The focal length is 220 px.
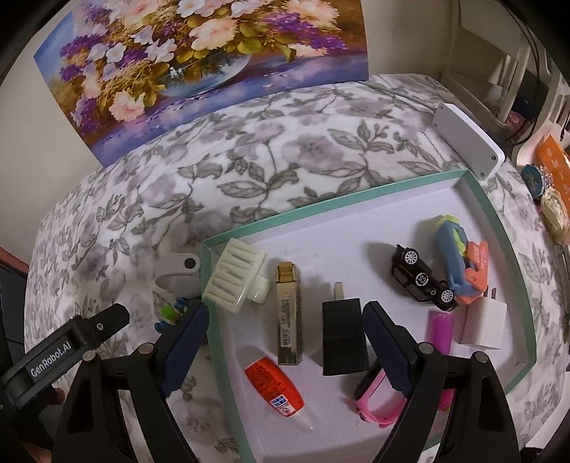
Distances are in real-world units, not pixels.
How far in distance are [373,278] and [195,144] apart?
11.93 inches

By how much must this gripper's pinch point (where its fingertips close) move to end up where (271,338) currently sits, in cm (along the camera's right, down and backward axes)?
(-1.1, 4.1, -4.2)

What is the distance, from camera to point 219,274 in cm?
15.1

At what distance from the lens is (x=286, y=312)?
0.16 m

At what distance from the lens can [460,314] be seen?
14.3 cm

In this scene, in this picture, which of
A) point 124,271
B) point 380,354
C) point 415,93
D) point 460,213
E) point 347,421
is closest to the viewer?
point 380,354

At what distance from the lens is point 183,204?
0.25m

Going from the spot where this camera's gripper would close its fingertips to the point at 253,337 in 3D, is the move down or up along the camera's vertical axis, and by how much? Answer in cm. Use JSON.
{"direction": "down", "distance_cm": 4.3}

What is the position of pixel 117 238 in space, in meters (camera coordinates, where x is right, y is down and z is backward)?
(-0.243, -0.009, -0.252)

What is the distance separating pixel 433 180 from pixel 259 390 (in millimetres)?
246

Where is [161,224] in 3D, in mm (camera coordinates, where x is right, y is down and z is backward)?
(-151, -25, -240)

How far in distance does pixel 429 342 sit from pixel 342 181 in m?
0.18

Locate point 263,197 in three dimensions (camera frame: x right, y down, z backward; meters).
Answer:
(-0.021, -0.050, -0.227)

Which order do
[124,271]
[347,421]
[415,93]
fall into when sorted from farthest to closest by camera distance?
1. [415,93]
2. [124,271]
3. [347,421]

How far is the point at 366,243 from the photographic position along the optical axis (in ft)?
0.61

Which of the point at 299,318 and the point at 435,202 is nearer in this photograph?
the point at 299,318

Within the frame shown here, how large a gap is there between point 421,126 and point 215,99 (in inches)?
13.05

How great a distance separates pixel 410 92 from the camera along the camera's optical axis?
0.880 ft

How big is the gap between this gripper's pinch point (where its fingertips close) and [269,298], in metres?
0.06

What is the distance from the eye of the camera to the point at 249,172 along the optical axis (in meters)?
0.24

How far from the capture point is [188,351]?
0.266 feet

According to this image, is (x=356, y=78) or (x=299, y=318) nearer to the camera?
(x=299, y=318)

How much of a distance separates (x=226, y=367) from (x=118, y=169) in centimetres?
42.1

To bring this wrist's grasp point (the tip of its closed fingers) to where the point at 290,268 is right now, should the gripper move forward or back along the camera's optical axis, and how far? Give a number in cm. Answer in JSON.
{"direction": "forward", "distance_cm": 4.1}

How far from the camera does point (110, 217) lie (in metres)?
0.28

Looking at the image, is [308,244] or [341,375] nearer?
[341,375]

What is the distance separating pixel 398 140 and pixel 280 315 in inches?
9.74
